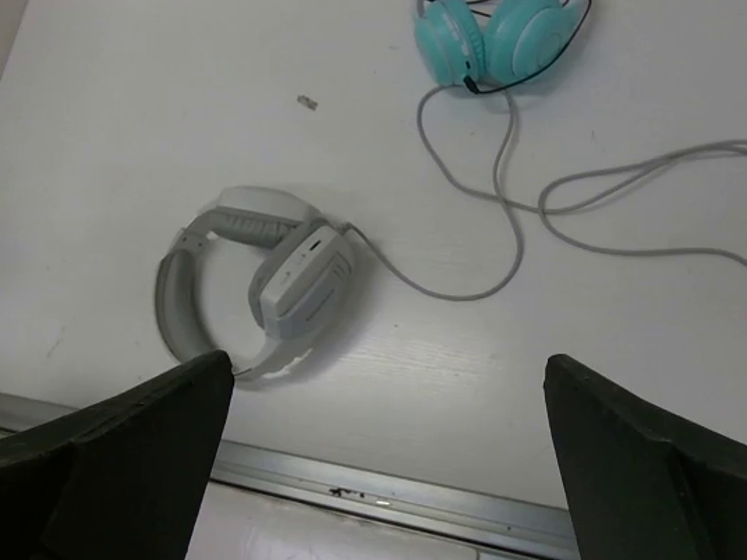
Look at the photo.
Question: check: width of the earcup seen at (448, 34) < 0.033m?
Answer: Nope

